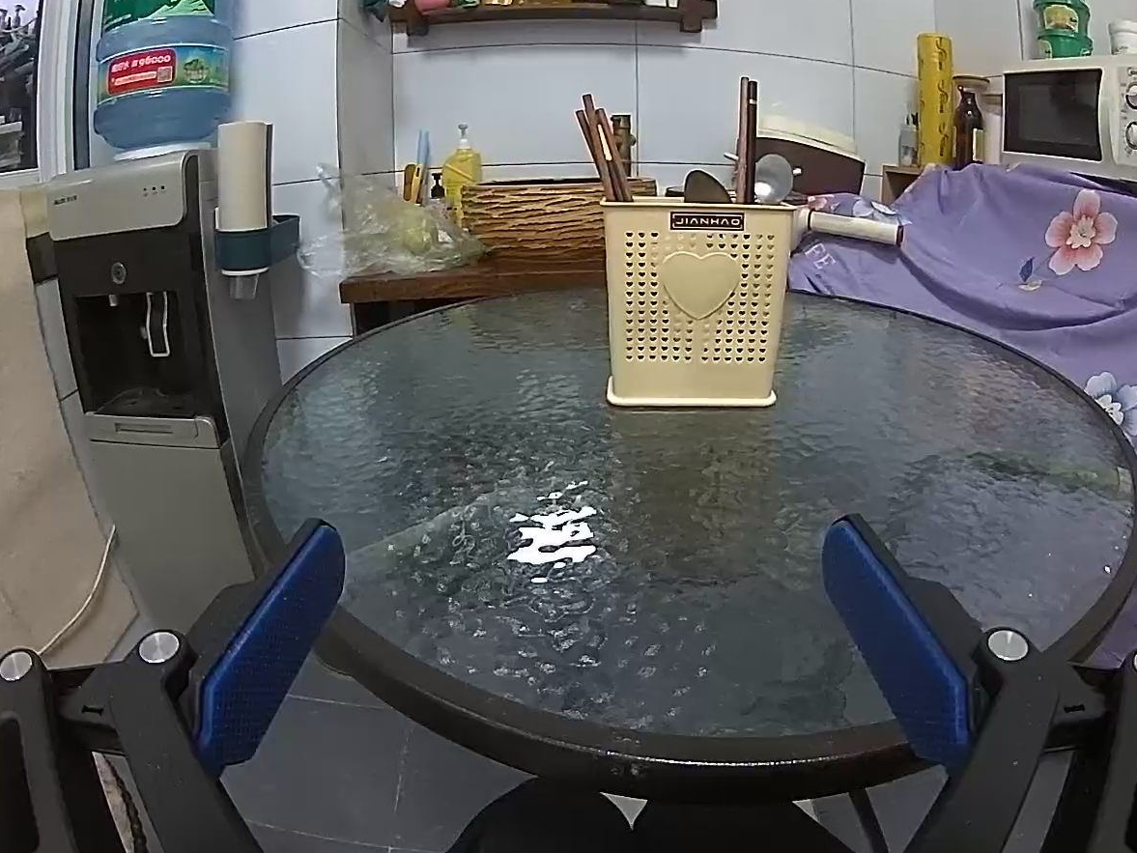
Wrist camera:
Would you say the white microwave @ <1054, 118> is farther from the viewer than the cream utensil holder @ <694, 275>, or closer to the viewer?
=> Farther.
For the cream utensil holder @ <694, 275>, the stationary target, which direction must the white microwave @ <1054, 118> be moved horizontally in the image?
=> Left.
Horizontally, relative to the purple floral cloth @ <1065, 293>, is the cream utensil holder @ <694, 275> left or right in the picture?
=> Left.
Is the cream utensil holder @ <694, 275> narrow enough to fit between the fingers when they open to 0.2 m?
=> Yes.
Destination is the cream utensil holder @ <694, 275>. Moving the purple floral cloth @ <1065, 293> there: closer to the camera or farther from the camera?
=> Closer.
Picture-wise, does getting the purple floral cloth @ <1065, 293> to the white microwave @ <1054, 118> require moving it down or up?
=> Up.
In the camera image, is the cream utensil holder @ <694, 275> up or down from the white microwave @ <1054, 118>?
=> Down.
